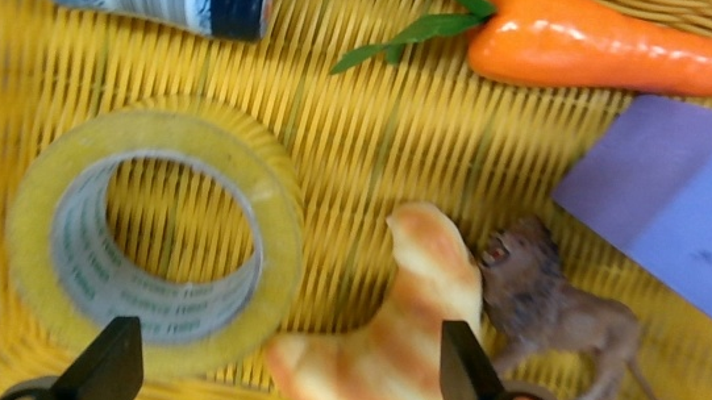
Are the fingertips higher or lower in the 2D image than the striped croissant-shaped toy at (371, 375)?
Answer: higher
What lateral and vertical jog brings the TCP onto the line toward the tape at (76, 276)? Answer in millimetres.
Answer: left 93, up 1
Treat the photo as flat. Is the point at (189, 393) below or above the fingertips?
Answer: below
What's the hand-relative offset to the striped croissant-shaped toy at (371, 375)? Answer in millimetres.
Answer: right 30, down 50, forward 58
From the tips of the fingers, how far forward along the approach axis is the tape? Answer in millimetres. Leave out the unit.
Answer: 46
